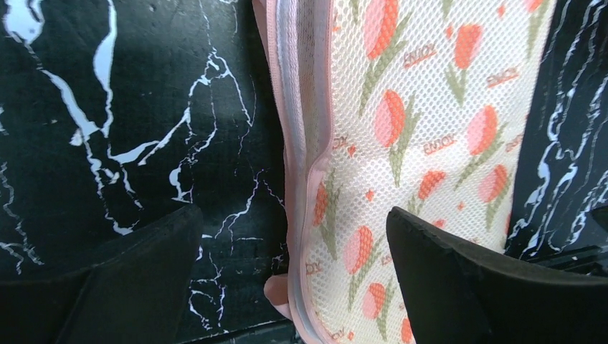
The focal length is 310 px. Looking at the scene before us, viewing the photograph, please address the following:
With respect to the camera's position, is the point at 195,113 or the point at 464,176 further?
the point at 464,176

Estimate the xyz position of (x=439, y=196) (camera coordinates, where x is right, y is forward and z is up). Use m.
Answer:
(0.088, 0.193, -0.014)

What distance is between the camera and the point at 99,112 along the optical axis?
0.446 feet

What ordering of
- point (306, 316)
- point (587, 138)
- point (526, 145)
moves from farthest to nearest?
point (587, 138) > point (526, 145) > point (306, 316)

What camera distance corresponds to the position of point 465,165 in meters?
0.19

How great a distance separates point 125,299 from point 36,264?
10.4 cm

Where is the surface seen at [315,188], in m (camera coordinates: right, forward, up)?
(0.009, 0.154, -0.007)

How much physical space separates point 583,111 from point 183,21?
0.33 meters

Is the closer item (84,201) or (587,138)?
(84,201)

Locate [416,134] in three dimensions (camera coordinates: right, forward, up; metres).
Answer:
(0.065, 0.169, 0.022)

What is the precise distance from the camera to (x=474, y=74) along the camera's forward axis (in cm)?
17.2

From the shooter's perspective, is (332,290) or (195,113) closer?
(195,113)

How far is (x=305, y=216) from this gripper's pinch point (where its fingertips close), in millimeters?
9

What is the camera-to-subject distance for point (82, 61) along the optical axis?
127mm

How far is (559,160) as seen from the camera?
0.942ft

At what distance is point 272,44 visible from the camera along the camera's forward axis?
0.423 ft

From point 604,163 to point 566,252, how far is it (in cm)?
11.3

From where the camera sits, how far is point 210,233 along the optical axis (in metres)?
0.18

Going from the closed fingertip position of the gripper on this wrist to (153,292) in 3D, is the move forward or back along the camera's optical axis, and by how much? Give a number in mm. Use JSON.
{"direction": "back", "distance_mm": 51}

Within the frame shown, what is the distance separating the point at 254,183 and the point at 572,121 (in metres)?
0.29

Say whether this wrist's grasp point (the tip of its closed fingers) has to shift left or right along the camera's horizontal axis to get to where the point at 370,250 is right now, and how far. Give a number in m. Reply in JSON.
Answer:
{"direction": "right", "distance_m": 0.045}

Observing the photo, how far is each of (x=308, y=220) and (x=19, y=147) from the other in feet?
0.43

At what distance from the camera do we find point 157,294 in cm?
10.2

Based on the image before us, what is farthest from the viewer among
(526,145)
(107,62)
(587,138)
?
(587,138)

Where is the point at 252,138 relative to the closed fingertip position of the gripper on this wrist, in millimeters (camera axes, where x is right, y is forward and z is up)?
(-22, 18, 37)

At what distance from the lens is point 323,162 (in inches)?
5.86

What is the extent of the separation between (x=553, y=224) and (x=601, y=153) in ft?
0.28
